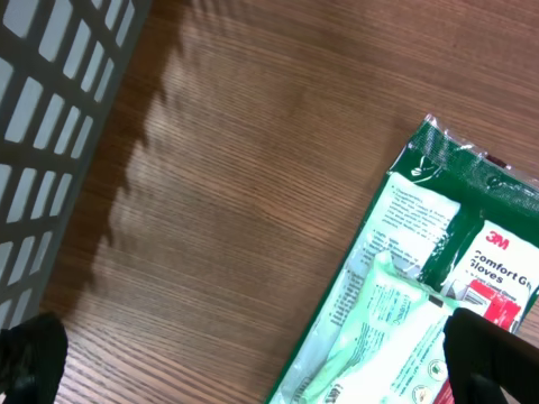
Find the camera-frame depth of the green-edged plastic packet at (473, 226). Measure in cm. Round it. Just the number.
25

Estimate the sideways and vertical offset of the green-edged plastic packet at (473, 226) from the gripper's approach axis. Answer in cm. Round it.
15 right / 5 down

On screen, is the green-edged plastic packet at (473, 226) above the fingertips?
yes

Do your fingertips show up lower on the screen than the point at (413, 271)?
yes

